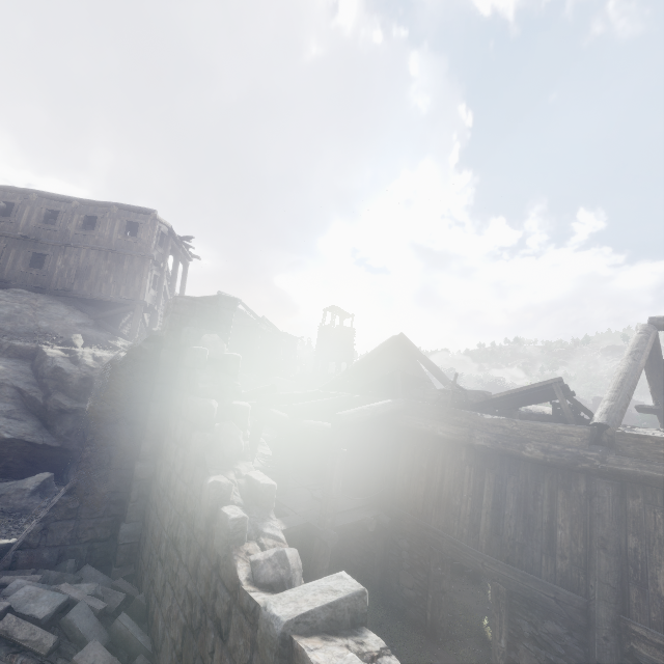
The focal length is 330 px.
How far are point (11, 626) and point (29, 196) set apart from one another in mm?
23563

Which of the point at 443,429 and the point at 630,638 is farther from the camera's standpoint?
the point at 443,429

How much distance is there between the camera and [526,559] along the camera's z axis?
652 centimetres

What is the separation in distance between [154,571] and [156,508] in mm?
905

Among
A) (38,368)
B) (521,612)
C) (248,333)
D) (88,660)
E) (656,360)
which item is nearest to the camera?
(88,660)

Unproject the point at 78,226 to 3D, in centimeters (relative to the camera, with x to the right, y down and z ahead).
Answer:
(-1485, -617, 1944)

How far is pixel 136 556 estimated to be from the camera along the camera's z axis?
19.7 feet

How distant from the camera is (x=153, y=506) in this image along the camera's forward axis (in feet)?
19.1

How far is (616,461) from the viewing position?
19.1ft

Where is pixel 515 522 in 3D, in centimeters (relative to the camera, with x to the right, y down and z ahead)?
(376, 391, 682)

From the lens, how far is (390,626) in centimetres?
758

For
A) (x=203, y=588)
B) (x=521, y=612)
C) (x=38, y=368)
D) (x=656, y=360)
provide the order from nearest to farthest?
1. (x=203, y=588)
2. (x=521, y=612)
3. (x=656, y=360)
4. (x=38, y=368)

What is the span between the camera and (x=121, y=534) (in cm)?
594

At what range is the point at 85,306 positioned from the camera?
19.2 meters

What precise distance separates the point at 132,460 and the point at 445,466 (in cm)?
701

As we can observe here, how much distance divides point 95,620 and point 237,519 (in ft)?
10.2

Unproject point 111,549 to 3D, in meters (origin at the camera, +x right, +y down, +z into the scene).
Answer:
(-4.08, 4.02, 6.14)

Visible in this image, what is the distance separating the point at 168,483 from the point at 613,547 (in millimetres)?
7452

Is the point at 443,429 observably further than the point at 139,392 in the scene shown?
Yes

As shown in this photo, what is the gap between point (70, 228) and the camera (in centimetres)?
1938

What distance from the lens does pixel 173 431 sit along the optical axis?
228 inches

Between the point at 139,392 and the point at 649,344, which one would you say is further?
the point at 649,344

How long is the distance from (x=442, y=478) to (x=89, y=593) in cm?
713
